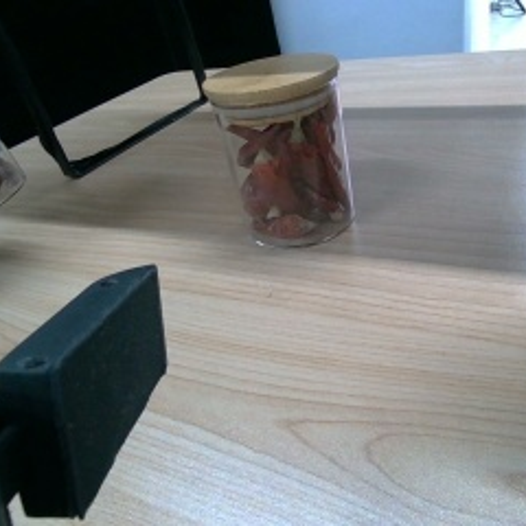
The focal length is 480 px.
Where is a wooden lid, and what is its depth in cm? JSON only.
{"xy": [268, 82], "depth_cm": 22.7}
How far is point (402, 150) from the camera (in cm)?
35.1
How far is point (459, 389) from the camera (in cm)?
16.8
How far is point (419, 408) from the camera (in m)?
0.164
